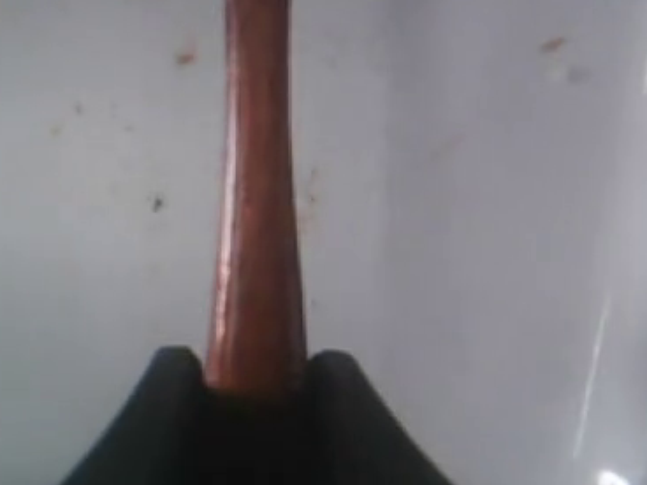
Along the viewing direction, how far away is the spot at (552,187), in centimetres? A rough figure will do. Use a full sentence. The spot at (552,187) has a depth from the camera of 17 centimetres.
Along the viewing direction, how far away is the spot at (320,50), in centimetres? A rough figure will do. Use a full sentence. The spot at (320,50) has a depth from the camera of 16 centimetres.
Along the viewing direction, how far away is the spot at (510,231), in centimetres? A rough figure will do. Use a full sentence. The spot at (510,231) has a depth from the camera of 17 centimetres.
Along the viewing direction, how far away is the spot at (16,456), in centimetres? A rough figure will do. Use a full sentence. The spot at (16,456) has a depth from the camera of 17 centimetres.
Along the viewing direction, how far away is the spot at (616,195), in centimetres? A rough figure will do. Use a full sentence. The spot at (616,195) has a depth from the camera of 17 centimetres.
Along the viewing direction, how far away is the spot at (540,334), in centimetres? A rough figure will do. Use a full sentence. The spot at (540,334) has a depth from the camera of 18 centimetres.
